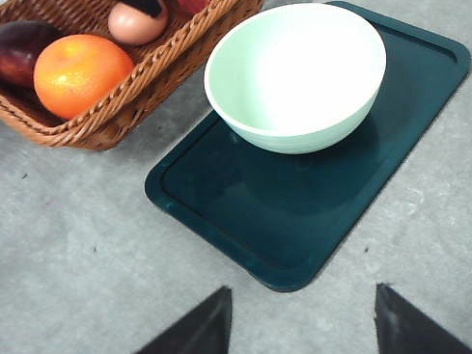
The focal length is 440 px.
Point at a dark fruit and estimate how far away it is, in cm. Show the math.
Location: (15, 43)
Opposite edges: (1, 78), (34, 20)
Apparent size = √((34 - 1)² + (78 - 20)²) = 67 px
True size ≈ 5.8 cm
Distance = focal length · true size / apparent size = 440 · 5.8 / 67 = 38.1 cm
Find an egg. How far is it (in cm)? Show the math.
Location: (135, 27)
Opposite edges: (108, 26), (167, 19)
Apparent size = √((167 - 108)² + (26 - 19)²) = 59 px
True size ≈ 5.5 cm
Distance = focal length · true size / apparent size = 440 · 5.5 / 59 = 41.0 cm
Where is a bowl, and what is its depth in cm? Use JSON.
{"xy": [294, 75], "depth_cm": 37.3}
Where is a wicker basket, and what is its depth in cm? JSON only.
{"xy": [56, 0], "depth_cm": 42.7}
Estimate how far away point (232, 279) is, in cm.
30.9
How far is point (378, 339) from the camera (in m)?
0.116
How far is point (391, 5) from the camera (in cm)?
43.4
